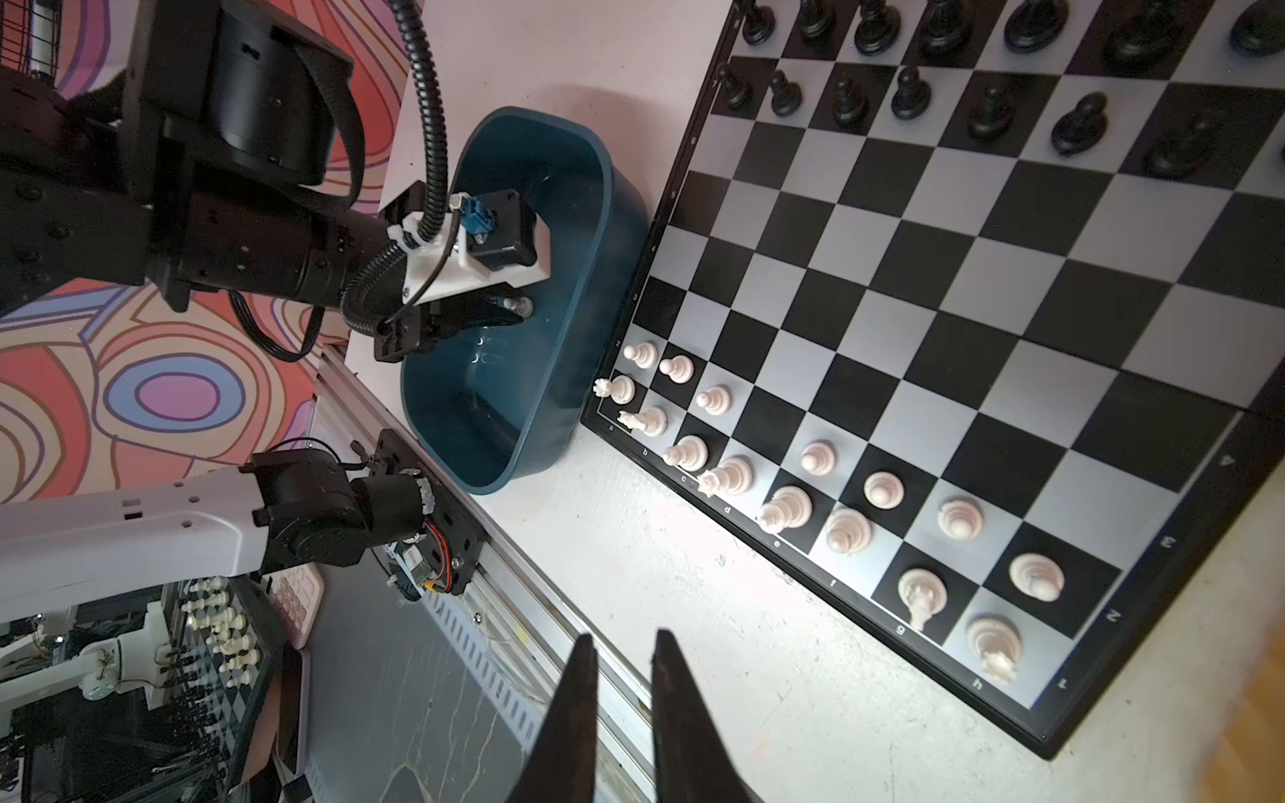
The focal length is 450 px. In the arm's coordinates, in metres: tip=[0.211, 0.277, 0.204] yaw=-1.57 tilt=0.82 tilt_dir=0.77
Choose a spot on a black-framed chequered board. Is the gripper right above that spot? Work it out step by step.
Black-framed chequered board: at (1001, 313)
Where the gripper would land: (812, 526)
Offset right in the picture ~ 0.081 m
Offset up in the picture ~ 0.093 m
Picture right, in the arm's axes = (cos(yaw), sin(yaw)) = (cos(-1.57), sin(-1.57)) = (0.001, -1.000)
Picture up, in the arm's axes = (-sin(yaw), cos(yaw)) = (1.000, 0.001)
Move = offset right * picture right + offset up * picture up = 0.081 * (0.001, -1.000) + 0.093 * (1.000, 0.001) = (0.093, -0.081) m
Goal = tip + move = (0.211, 0.277) + (0.093, -0.081) = (0.304, 0.196) m
Length of the move = sqrt(0.093**2 + (-0.081)**2) = 0.123 m
Lined up (within 0.02 m)? 0.123 >= 0.02, so no
